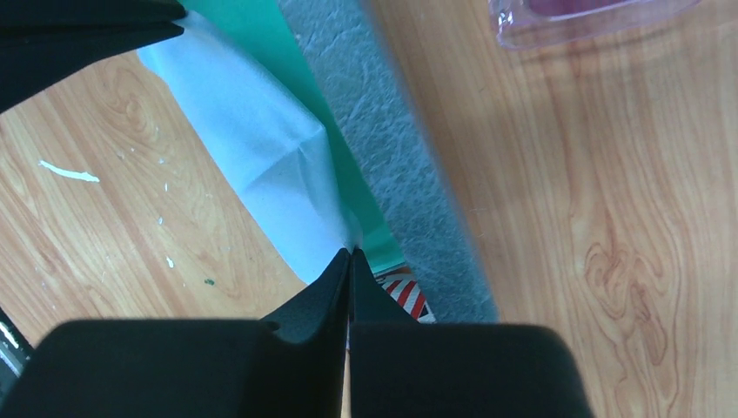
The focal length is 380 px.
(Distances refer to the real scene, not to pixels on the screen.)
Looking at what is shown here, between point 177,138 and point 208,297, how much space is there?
3.73 inches

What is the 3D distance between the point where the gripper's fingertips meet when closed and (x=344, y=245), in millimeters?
11

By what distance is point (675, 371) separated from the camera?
0.20m

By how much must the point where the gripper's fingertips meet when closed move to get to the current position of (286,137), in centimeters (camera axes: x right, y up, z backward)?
(-2.6, 4.7, 0.0)

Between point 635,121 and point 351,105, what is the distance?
0.14m

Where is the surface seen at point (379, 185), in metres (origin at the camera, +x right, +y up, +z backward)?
(0.004, 0.005, -0.094)

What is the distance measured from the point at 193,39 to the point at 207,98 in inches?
0.87

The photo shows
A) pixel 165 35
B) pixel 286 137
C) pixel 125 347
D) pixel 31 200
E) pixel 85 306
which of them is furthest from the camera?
pixel 85 306

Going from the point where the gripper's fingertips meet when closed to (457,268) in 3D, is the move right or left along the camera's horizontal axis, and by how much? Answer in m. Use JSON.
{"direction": "right", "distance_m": 0.030}

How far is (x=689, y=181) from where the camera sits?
0.16 meters

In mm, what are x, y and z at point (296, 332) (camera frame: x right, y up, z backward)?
(-7, -13, -39)

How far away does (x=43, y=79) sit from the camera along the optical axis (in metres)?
0.09

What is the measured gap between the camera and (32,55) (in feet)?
0.27

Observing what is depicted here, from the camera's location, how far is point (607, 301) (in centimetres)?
18.9

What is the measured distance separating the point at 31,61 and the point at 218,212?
0.401ft

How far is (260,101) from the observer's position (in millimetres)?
147

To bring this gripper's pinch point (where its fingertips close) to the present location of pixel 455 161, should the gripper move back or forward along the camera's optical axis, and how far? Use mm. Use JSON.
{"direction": "forward", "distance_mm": 25}

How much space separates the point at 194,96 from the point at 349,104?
94 millimetres

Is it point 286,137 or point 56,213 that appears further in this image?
point 56,213

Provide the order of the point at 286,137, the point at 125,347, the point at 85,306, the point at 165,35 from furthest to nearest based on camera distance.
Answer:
the point at 85,306 > the point at 286,137 > the point at 165,35 > the point at 125,347

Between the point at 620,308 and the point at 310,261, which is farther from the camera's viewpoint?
the point at 620,308

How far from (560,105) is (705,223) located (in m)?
0.09

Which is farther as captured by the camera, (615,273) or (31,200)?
(31,200)

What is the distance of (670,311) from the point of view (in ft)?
0.61

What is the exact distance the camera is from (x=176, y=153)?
191 mm

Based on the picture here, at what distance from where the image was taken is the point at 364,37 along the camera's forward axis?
0.08 metres

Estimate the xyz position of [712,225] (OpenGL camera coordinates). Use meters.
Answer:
(0.158, -0.009, -0.169)
